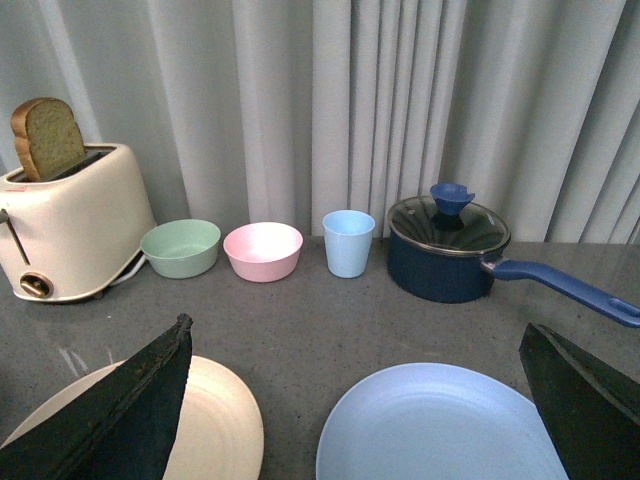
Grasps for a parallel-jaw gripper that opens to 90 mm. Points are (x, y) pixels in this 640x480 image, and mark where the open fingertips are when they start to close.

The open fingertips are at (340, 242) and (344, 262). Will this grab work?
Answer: Yes

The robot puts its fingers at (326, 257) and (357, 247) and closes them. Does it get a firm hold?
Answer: No

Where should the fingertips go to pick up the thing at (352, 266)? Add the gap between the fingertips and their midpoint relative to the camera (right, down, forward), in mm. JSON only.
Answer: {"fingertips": [[314, 245], [377, 252]], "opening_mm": 89, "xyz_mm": [36, 6, 562]}

